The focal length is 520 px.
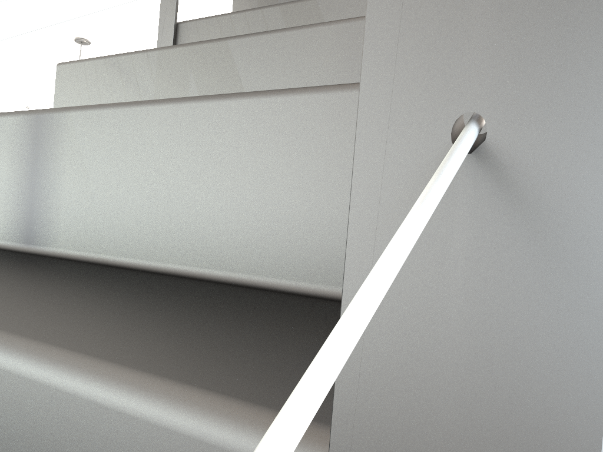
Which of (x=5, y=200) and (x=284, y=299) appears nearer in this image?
(x=284, y=299)

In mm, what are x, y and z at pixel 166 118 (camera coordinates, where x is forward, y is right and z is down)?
(490, -126, -114)

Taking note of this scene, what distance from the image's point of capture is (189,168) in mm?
474

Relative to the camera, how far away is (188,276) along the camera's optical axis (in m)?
0.46

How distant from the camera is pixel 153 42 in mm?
2884

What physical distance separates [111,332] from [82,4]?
8.78 feet

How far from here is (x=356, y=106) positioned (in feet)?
1.28

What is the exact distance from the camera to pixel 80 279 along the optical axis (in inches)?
15.2

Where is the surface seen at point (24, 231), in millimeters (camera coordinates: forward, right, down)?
(599, -318, -9)

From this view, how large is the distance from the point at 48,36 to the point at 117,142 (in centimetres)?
289

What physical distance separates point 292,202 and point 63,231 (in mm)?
290

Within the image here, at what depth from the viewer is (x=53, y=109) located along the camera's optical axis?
582mm

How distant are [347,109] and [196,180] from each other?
0.51 ft

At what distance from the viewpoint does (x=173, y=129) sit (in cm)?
49

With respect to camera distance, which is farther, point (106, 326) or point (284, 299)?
point (284, 299)

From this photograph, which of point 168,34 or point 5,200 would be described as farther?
point 168,34

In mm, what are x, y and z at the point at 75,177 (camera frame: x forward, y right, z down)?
(555, -241, -66)

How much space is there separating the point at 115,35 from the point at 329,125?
9.22ft

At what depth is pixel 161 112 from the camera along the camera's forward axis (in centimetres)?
49

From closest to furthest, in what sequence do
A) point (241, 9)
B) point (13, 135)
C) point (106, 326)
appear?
point (106, 326) < point (13, 135) < point (241, 9)

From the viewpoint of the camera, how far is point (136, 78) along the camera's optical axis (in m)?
0.87

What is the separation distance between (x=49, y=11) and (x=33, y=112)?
2.38 m

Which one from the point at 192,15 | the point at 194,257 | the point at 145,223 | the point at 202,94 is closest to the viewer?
the point at 194,257
